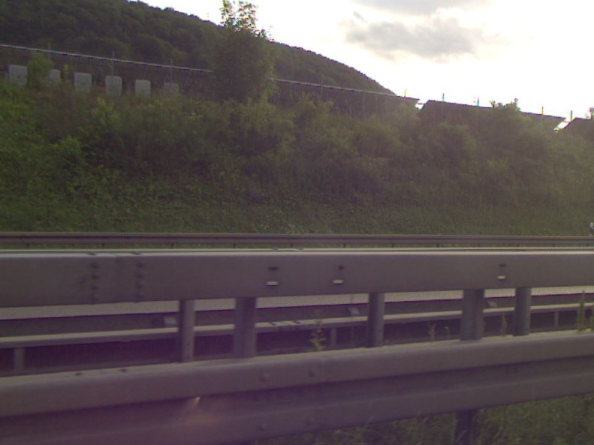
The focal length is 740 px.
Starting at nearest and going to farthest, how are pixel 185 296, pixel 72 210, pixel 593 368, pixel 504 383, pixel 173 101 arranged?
pixel 185 296 → pixel 504 383 → pixel 593 368 → pixel 72 210 → pixel 173 101

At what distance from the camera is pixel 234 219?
2718 cm

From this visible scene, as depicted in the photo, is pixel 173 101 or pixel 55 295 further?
pixel 173 101

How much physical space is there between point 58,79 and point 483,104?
872 inches

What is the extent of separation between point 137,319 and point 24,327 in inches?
25.3

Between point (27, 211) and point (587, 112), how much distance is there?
113ft

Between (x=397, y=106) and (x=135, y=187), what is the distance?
14566 millimetres

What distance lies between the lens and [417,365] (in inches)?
133

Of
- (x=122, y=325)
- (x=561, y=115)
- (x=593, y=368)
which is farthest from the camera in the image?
(x=561, y=115)

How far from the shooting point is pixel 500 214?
33500 mm

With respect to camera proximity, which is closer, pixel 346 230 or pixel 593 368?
pixel 593 368

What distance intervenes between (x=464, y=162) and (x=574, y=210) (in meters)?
6.12

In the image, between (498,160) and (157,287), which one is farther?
(498,160)

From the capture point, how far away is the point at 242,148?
101ft

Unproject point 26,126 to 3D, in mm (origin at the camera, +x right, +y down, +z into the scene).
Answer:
(-9519, -3272, 26863)

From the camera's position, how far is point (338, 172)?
30963 millimetres

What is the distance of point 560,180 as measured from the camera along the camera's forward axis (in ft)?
124

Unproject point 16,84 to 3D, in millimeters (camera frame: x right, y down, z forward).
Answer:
(-10723, -5099, 29177)

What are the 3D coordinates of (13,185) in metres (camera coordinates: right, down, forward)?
(-9.22, -1.17, 24.86)

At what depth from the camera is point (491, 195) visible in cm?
3440

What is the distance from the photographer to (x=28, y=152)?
84.0ft

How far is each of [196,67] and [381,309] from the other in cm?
3127

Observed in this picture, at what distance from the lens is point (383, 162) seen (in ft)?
108
